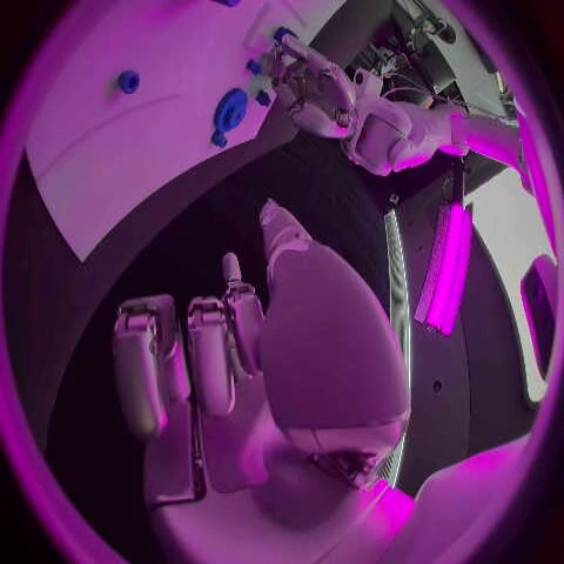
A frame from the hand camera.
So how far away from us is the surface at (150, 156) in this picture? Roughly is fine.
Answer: 12 centimetres
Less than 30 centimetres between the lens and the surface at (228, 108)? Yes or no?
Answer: Yes
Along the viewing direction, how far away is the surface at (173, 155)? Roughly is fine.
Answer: 16 centimetres
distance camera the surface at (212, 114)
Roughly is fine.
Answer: 16 centimetres
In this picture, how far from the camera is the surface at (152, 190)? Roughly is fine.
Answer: 16 centimetres
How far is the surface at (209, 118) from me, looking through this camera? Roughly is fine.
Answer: 16 centimetres
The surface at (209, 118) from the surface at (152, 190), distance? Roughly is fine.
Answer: 11 centimetres
